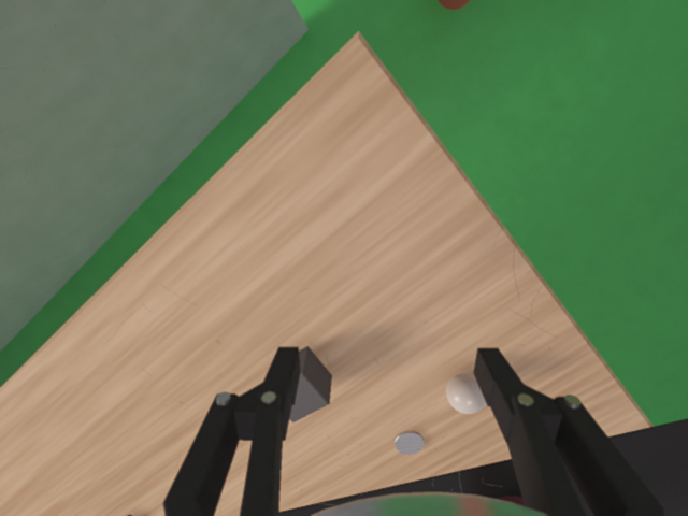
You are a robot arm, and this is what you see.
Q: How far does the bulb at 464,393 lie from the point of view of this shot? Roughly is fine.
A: 20 centimeters
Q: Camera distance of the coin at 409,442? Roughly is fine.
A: 23 centimeters
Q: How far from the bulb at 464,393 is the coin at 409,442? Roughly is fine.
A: 6 centimeters
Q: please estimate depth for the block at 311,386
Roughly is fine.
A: 19 centimeters
